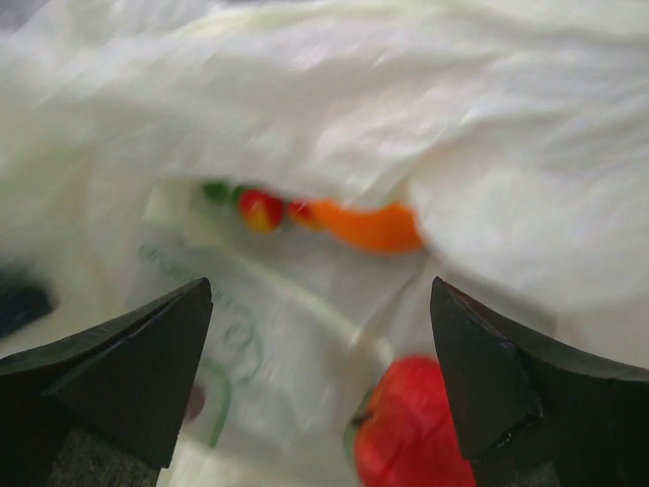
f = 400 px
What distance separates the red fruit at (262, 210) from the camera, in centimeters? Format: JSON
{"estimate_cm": 21.9}
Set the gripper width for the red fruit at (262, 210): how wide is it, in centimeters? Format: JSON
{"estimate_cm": 2.5}
